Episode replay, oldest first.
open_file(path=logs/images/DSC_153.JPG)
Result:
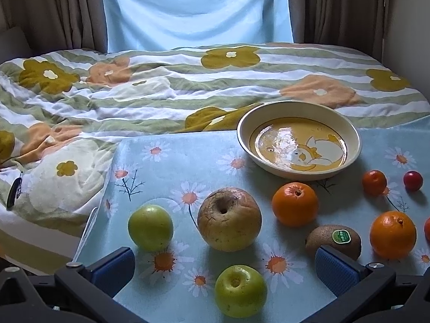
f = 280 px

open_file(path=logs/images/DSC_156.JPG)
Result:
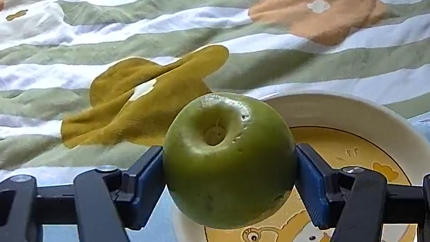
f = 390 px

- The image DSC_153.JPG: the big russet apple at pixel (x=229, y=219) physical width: 0.069 metres
